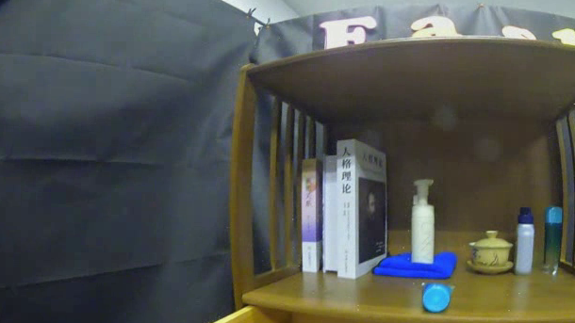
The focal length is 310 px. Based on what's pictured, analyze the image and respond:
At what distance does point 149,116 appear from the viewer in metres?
0.99

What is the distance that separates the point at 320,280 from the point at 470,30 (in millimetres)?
1346

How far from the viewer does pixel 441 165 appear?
0.62m

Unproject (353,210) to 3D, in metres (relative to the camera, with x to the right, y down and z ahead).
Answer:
(0.109, 0.093, 0.503)

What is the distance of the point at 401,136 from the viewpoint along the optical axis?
2.222ft

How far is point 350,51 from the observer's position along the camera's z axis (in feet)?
1.29

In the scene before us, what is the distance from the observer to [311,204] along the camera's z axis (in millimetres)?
568

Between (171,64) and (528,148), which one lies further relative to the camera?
(171,64)

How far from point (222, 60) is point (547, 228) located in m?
1.38

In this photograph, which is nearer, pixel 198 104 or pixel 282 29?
pixel 198 104

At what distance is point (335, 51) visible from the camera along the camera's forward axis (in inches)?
15.82

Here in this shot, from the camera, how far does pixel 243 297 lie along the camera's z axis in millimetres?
385

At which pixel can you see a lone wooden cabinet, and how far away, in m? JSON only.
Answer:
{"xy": [441, 79], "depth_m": 0.439}

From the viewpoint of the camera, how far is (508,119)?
550 millimetres

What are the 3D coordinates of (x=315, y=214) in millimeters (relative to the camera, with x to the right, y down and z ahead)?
(51, 111, 559)

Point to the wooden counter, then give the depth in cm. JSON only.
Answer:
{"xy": [337, 298], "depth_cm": 36.5}

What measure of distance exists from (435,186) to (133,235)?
0.85m

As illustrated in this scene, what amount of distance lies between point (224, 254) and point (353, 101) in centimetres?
77.8

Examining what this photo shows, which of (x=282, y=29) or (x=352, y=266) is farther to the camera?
(x=282, y=29)
